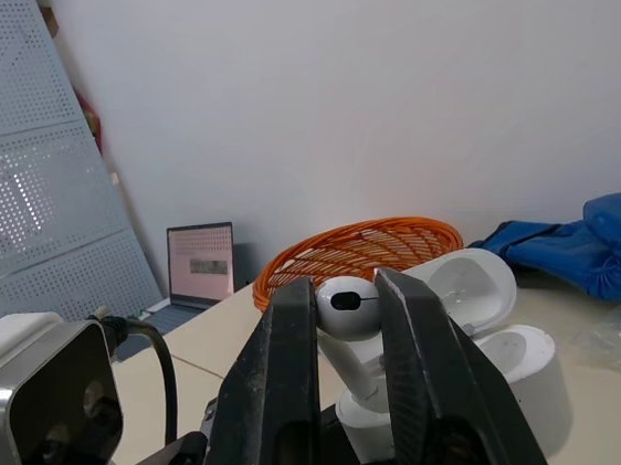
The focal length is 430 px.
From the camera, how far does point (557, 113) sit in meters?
0.536

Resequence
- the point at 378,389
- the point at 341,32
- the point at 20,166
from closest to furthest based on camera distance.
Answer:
the point at 378,389
the point at 341,32
the point at 20,166

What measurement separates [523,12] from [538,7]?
1.7 centimetres

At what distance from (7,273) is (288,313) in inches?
58.43

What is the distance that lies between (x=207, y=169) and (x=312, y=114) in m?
0.380

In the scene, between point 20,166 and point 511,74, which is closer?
point 511,74

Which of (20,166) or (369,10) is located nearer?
(369,10)

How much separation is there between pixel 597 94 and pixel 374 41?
320 mm

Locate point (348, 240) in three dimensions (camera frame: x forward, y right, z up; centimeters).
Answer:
(72.3, 6.5, -1.3)

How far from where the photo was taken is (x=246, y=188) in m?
0.985

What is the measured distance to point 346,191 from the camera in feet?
2.613

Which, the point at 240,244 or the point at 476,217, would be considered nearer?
the point at 476,217

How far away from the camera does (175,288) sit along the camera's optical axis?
1.165 m

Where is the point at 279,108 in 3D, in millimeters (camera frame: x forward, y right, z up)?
(839, -61, 241)

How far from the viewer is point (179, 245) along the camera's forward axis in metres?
1.163

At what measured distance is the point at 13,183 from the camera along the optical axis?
1263mm

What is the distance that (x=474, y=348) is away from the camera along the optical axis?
69mm

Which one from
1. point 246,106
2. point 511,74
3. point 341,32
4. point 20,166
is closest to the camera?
point 511,74

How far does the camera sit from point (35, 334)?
11.3 cm

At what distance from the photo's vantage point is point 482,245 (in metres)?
0.586

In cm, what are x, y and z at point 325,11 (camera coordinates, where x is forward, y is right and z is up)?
(70.6, 2.5, 36.2)

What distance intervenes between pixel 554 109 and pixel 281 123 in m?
0.483

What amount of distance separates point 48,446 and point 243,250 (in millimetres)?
977
